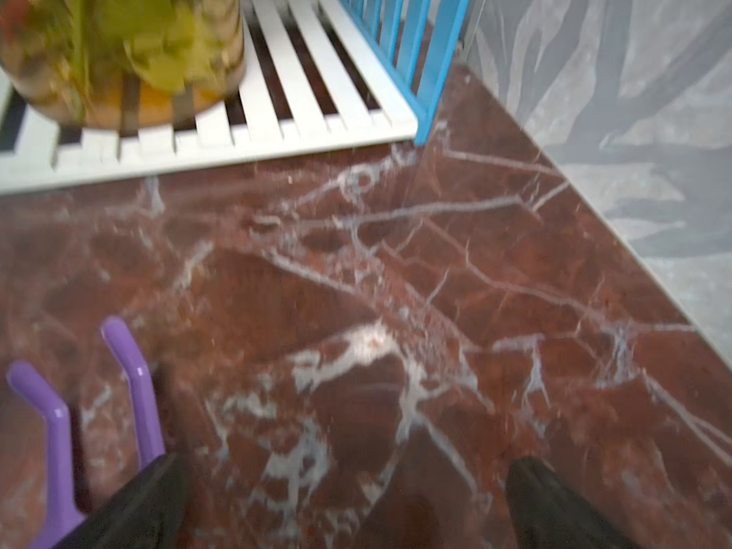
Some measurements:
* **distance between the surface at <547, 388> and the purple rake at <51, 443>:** 21 centimeters.
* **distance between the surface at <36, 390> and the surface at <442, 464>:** 16 centimeters.
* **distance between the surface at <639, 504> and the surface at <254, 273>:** 19 centimeters.
